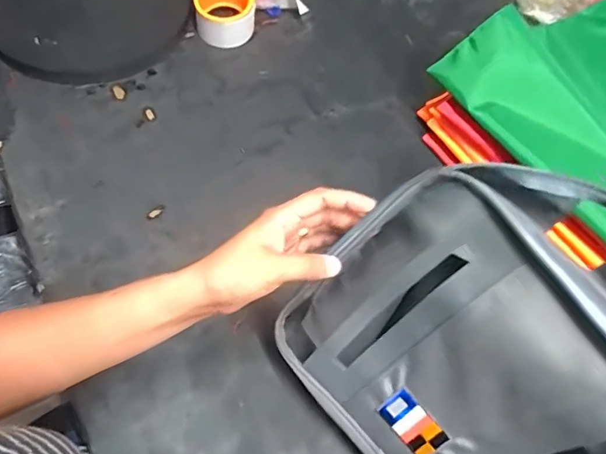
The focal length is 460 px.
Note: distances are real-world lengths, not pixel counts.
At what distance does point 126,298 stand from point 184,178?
230 millimetres

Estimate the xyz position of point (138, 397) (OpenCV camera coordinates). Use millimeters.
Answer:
(-151, 156, 416)

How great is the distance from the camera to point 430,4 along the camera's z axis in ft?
2.404

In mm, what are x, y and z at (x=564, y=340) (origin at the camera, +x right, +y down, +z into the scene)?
(157, 68, 288)

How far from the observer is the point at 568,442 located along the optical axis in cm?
29.9

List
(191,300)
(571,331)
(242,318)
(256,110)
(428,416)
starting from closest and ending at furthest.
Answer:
(571,331) → (191,300) → (428,416) → (242,318) → (256,110)

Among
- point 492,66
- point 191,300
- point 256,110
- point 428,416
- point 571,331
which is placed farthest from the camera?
point 256,110

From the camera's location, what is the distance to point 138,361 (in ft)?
1.413

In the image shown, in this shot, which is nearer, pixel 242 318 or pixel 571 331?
pixel 571 331

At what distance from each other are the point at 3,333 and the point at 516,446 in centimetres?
36.8

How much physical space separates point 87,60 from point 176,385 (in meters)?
0.423

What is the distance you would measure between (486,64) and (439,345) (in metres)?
0.339

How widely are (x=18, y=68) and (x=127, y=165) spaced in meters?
0.209

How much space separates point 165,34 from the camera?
24.17 inches

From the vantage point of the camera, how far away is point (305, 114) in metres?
0.599

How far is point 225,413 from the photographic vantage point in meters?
0.425

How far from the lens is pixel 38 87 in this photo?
1.838 ft

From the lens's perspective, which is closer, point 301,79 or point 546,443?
point 546,443

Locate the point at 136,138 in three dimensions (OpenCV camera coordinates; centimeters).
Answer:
(-20.7, -11.1, 55.1)

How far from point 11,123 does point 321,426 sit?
504mm

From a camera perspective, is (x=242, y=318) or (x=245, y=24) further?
(x=245, y=24)

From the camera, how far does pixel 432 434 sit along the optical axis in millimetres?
358

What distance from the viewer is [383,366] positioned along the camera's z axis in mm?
371
